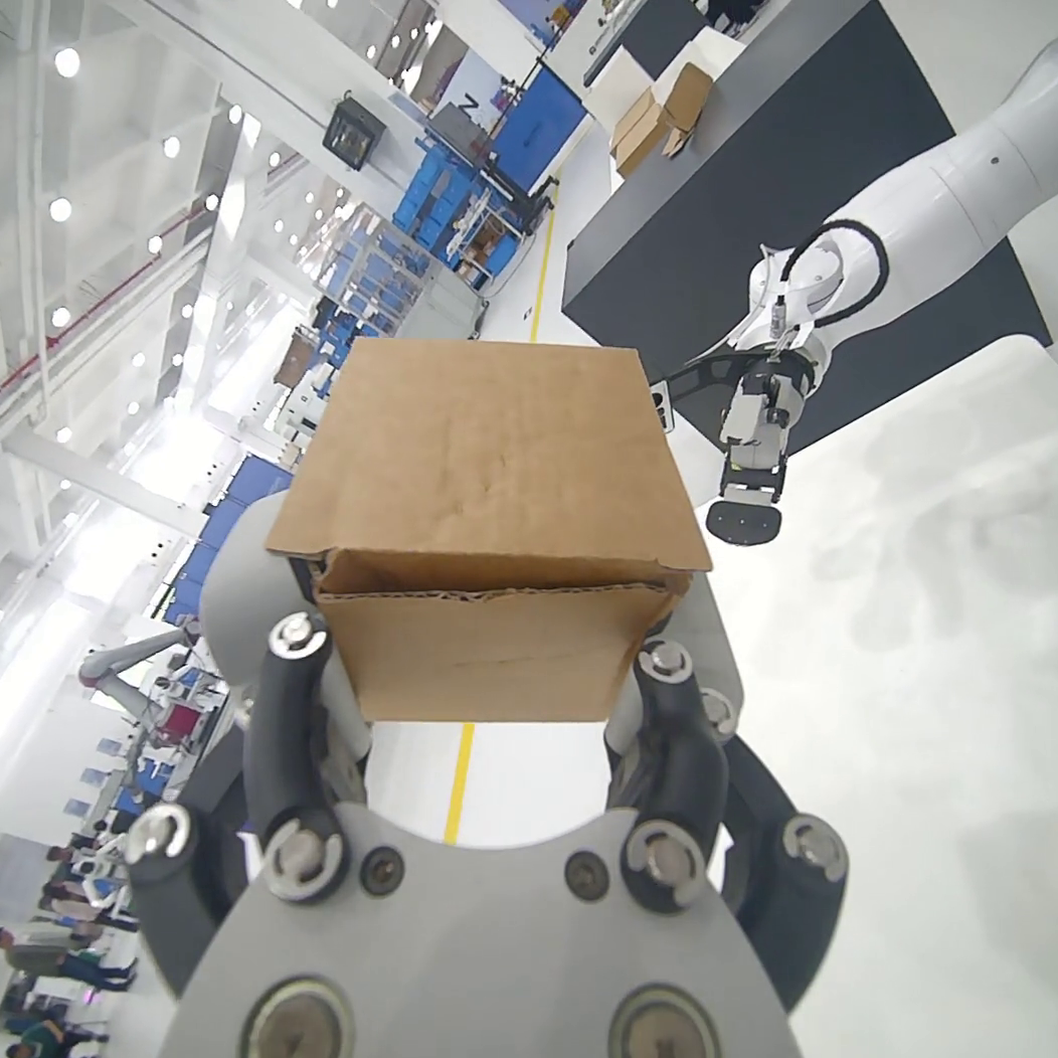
[INFO] Euclidean distance the carton near <485, 486> to the dark bench near <761, 199>: 45.2 inches
[INFO] the carton near <485, 486> grip opening: 3.4 inches
[INFO] distance from camera to the dark bench near <761, 199>: 34.9 inches
